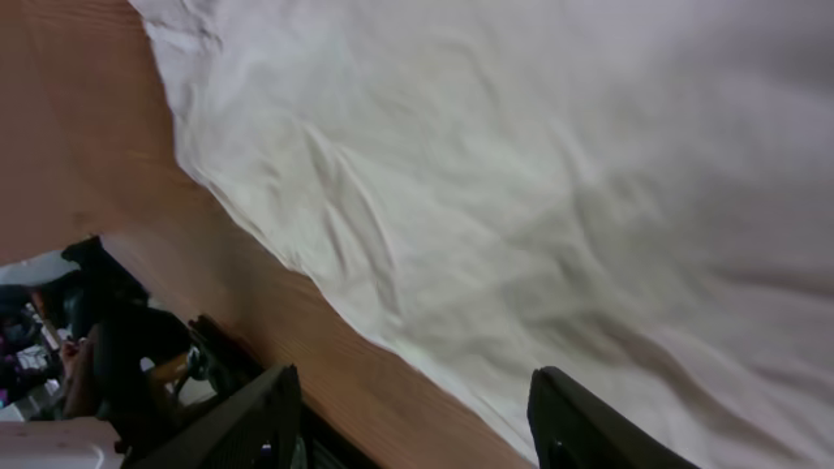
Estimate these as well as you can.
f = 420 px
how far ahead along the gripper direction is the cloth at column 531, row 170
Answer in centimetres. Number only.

11.3

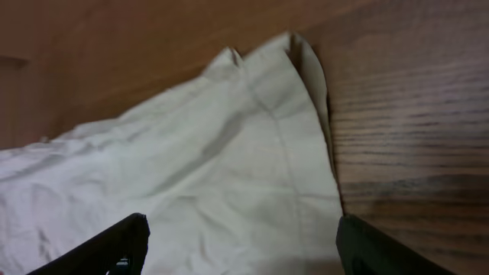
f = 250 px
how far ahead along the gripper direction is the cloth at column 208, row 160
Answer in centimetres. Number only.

10.9

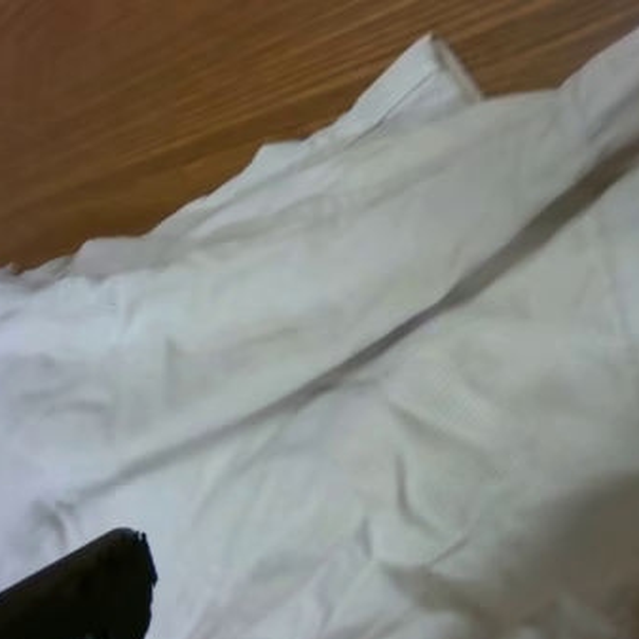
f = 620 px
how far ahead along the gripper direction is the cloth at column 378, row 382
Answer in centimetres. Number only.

12.1

